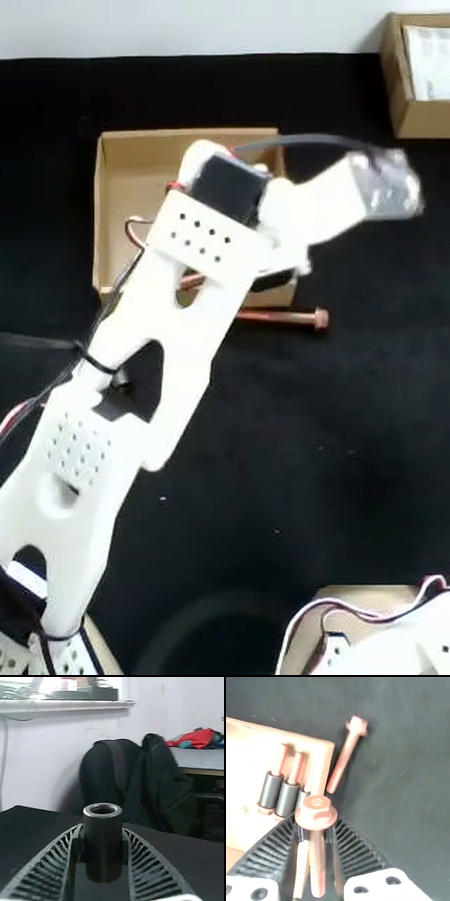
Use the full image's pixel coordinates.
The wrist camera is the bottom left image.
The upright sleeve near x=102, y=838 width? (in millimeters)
20 mm
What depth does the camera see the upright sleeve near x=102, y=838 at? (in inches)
Approximately 4.7 in.
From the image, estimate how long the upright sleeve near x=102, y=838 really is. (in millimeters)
Best guess, 41 mm.
